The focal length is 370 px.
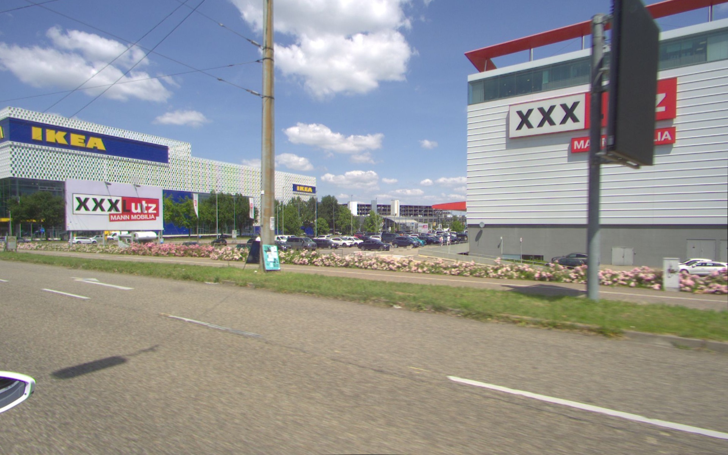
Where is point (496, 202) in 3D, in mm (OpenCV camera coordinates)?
(18937, -4389, 53576)

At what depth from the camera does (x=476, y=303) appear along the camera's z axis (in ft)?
24.7

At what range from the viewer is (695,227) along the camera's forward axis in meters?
41.8

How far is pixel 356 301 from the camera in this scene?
8.61 m

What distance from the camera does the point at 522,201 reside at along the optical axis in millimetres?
51589

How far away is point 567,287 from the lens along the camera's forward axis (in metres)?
10.1

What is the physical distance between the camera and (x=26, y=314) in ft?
22.7

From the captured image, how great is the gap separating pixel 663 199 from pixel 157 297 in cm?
5256

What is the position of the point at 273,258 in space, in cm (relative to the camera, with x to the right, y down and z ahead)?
(-311, 80, 1279)

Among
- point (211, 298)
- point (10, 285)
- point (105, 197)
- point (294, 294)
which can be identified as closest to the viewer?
point (211, 298)

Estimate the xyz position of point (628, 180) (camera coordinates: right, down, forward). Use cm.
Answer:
(3181, -628, 4495)

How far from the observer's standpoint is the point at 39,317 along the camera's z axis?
6.68 meters

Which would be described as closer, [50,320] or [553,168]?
[50,320]

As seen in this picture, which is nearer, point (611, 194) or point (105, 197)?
point (105, 197)

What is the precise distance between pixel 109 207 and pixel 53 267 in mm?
20076

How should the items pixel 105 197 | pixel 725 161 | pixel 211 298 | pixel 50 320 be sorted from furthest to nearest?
1. pixel 725 161
2. pixel 105 197
3. pixel 211 298
4. pixel 50 320

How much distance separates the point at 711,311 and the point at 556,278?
15.2ft

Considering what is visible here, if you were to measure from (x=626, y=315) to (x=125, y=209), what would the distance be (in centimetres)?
3971

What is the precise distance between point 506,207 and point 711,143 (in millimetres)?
22376

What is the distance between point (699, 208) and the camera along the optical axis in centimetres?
4135

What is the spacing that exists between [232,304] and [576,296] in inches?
306

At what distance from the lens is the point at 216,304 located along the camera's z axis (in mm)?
8220

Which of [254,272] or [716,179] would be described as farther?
[716,179]
